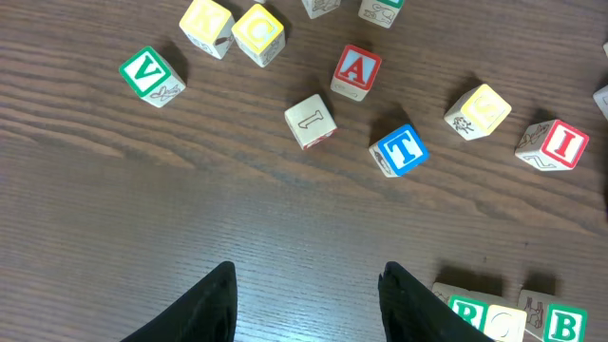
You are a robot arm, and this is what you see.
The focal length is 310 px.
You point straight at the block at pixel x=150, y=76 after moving five inches to the left and one inch up.
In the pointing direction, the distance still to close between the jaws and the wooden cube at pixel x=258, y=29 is seven inches.
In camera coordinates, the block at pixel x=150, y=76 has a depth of nine inches.
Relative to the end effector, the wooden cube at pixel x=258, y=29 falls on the left.
